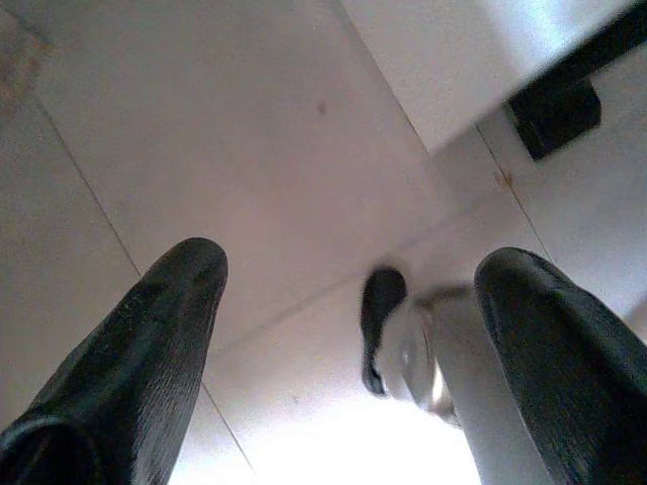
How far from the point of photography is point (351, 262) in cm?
61.9

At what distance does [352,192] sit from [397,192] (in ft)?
0.224

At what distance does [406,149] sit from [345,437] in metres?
0.447

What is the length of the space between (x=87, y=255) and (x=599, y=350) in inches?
27.29

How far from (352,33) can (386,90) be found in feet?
0.318

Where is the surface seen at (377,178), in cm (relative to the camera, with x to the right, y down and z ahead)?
(7.5, -9.2, 61.6)

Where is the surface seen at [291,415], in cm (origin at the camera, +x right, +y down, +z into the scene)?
(-5.5, 26.8, 62.5)

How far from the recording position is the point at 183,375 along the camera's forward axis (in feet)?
0.245

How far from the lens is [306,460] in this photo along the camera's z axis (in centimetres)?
62.9

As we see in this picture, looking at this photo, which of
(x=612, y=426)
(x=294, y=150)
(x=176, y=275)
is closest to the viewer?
(x=612, y=426)

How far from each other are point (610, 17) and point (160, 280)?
29.6 cm

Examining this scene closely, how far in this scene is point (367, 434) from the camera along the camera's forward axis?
2.056 feet

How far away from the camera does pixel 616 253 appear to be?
63.0cm

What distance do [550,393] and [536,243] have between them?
62.2cm

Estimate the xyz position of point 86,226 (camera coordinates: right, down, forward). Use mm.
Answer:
(-367, -20, 623)

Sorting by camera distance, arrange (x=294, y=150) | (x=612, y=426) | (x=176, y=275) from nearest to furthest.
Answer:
(x=612, y=426) < (x=176, y=275) < (x=294, y=150)

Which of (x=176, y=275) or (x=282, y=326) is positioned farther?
(x=282, y=326)

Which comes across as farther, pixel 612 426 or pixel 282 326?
pixel 282 326

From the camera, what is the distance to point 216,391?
0.620 metres

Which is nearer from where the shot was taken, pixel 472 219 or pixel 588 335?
pixel 588 335

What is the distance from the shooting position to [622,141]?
0.623m

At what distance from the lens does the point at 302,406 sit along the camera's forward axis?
2.049ft

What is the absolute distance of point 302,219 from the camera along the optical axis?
615 mm
